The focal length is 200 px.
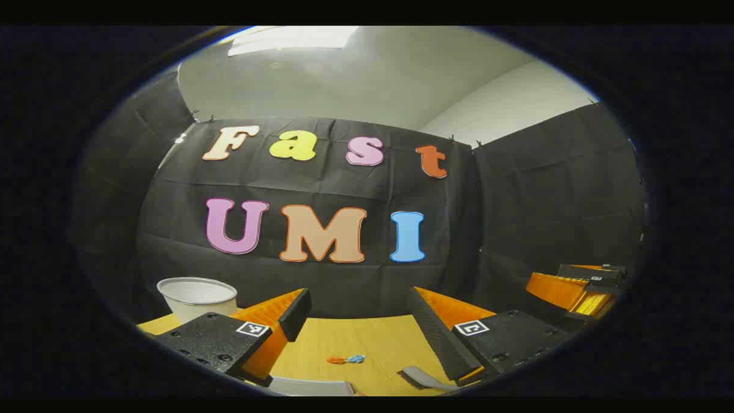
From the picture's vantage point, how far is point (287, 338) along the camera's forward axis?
0.08m

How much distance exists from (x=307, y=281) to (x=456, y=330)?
23.58 inches

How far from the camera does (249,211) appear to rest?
557 millimetres

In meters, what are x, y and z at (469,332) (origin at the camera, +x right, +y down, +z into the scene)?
(0.043, 0.058, 0.054)

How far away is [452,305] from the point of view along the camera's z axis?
3.49 inches

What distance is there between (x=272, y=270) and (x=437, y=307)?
1.953ft

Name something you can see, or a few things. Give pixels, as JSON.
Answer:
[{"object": "desktop", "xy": [361, 339]}]

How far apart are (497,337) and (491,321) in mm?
13

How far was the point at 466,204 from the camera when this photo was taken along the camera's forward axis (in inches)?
30.31

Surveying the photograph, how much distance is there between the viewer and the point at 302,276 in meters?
0.56

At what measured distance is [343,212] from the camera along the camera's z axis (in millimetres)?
636

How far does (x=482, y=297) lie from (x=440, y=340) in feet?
2.74

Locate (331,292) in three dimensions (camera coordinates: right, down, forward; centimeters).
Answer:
(-11.7, 32.3, 57.8)

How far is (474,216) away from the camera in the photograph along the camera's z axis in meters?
0.77

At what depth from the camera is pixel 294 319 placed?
0.09 metres

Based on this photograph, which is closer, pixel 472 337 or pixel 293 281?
pixel 472 337
